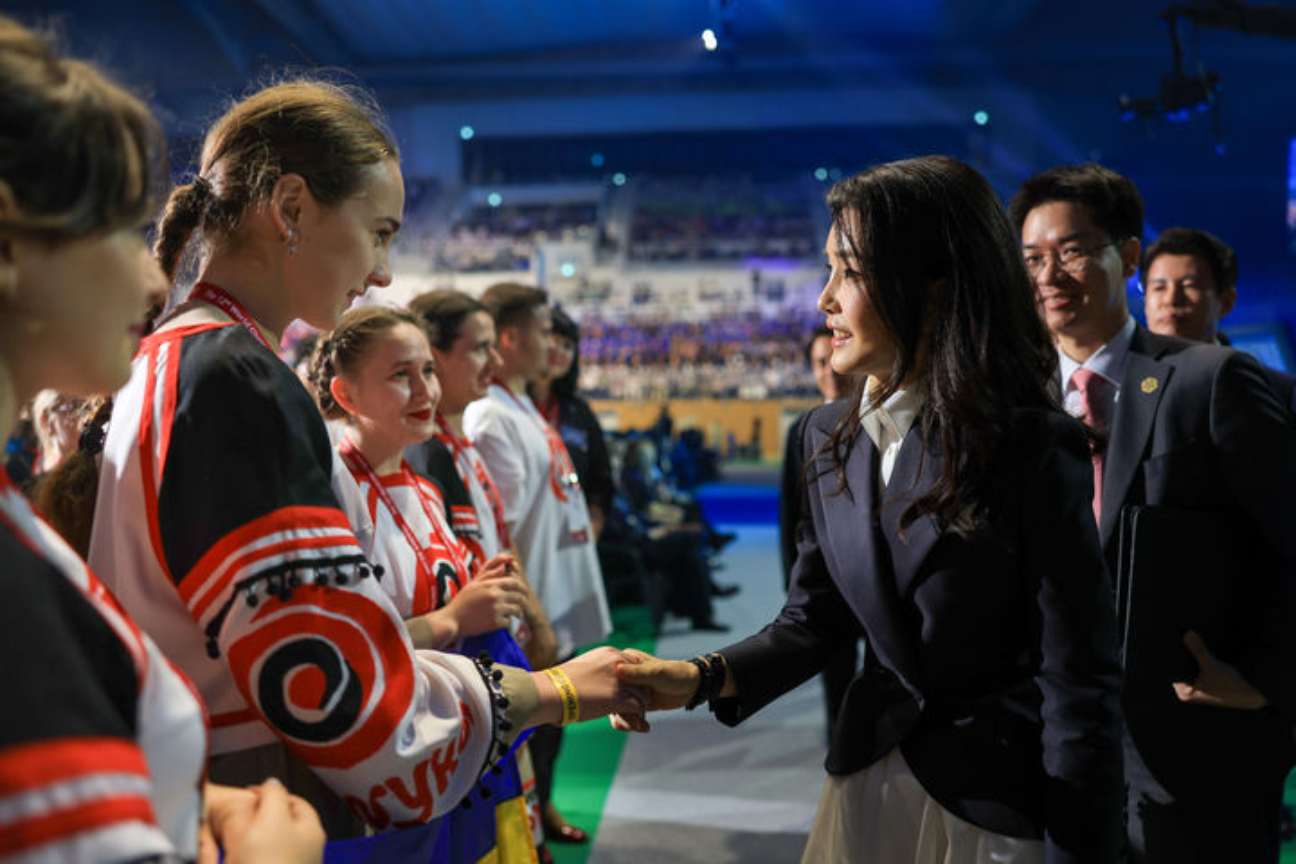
The suit lapel seen at (872, 553) sits 1.62 m from the camera.
Checking the young woman in folk costume seen at (274, 503) against the red lanyard seen at (400, 521), the farther from the camera turns out to be the red lanyard.
